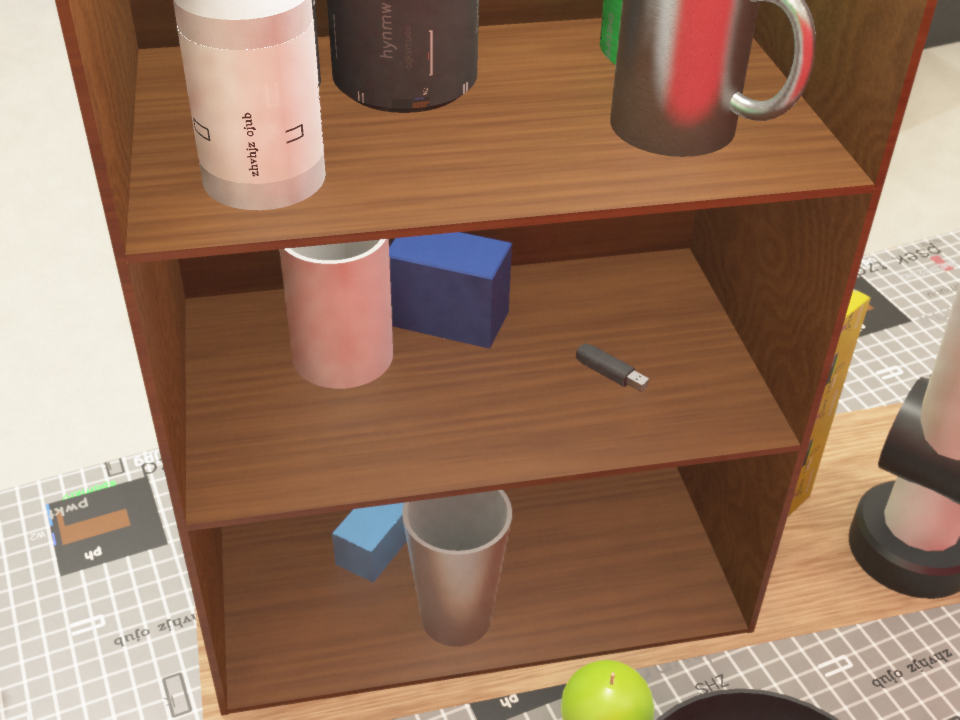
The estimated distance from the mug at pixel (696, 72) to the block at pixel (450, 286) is 23.6 cm.
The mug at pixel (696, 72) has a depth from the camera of 57.1 cm.
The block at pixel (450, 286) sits 74.7 cm from the camera.
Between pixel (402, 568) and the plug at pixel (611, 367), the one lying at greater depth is pixel (402, 568).
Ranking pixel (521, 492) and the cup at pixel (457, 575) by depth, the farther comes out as pixel (521, 492).
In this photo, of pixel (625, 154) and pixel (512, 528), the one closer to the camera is pixel (625, 154).
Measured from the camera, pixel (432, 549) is 73.5 cm away.
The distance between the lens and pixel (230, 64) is 50.7 cm.
